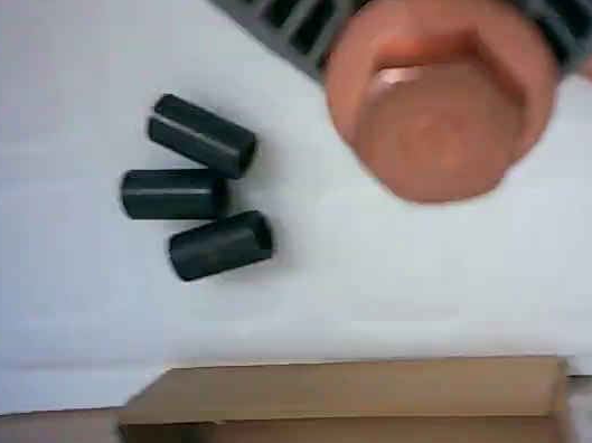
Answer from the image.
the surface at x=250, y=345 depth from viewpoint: 0.35 metres
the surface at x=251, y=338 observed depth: 0.35 metres
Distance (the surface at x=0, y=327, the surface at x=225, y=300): 0.16 metres
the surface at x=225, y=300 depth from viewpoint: 0.35 metres
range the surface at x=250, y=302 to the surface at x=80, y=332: 0.12 metres
